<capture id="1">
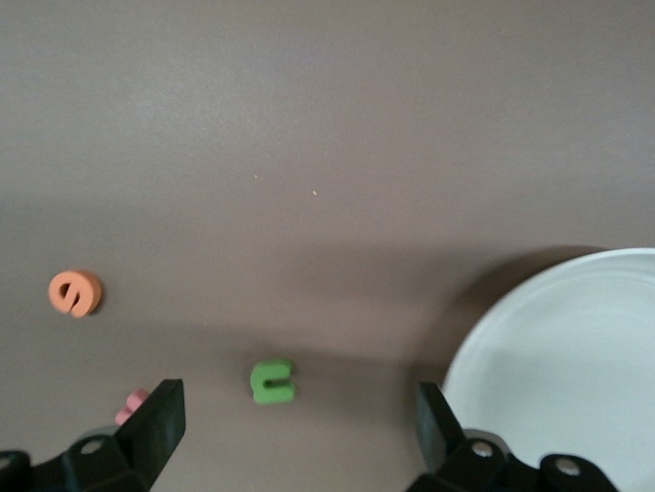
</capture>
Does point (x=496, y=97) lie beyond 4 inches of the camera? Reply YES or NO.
YES
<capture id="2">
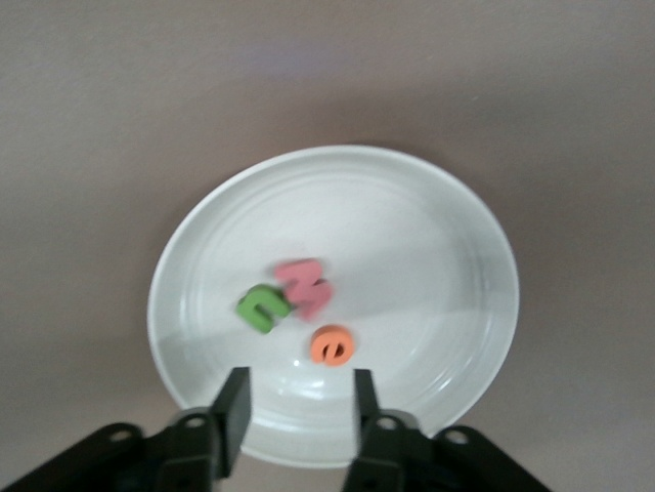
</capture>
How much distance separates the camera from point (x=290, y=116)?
roughly 7.7 inches
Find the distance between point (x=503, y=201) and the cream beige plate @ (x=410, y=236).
roughly 2.3 inches
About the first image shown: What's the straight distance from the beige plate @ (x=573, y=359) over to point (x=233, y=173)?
roughly 8.7 inches
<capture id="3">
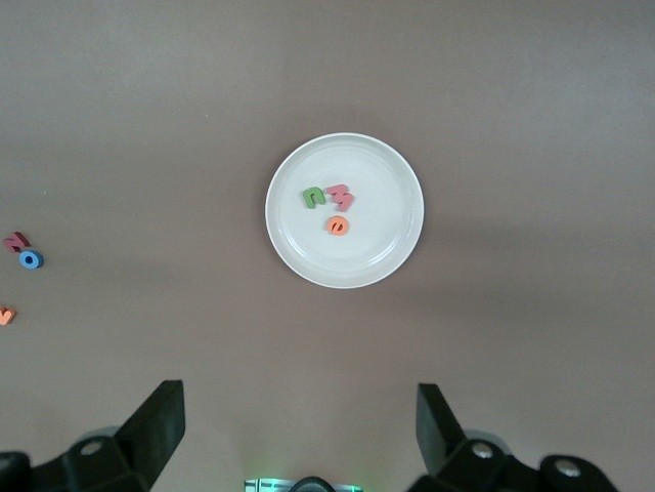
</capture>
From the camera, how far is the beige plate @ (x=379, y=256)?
roughly 20.6 inches
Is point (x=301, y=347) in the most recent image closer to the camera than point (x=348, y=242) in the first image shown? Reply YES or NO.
NO
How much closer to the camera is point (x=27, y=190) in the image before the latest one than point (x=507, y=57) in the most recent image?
10.5 inches
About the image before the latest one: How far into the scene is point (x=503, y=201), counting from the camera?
roughly 8.7 inches
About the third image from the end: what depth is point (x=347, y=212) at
roughly 8.7 inches
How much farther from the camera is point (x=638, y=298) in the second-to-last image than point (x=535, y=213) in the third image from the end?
1.3 inches
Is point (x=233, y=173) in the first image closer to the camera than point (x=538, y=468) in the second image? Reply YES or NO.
YES
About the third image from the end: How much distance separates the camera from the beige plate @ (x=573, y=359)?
roughly 8.9 inches
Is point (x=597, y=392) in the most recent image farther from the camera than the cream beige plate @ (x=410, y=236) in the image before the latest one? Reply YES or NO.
YES
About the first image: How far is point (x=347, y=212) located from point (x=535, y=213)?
roughly 4.1 inches
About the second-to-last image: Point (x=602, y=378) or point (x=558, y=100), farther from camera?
point (x=602, y=378)
